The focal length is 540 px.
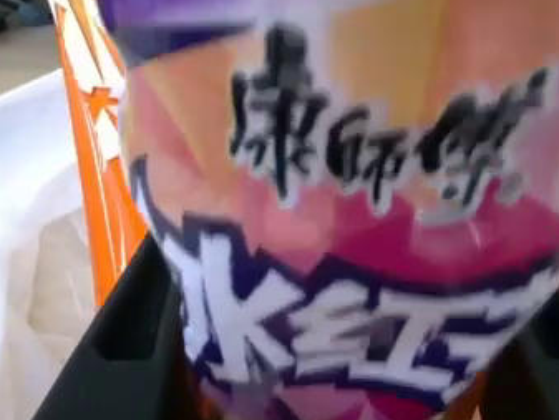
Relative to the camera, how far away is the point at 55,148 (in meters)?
0.199

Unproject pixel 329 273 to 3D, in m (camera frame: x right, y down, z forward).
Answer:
(0.005, 0.006, 0.054)

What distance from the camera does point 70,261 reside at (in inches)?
7.66

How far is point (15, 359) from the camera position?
17.6 cm

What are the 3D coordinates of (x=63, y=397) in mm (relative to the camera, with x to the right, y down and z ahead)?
(-29, 26, 74)

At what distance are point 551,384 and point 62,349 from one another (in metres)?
0.153

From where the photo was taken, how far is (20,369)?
0.175 meters

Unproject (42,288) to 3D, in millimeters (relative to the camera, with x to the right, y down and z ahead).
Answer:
(-82, 27, 188)

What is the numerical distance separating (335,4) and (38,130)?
0.578 feet

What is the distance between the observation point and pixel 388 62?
0.145 feet

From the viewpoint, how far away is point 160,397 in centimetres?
7.4

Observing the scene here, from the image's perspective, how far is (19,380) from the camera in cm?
17.2

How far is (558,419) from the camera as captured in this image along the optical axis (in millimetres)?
71

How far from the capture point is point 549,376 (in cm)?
7.7
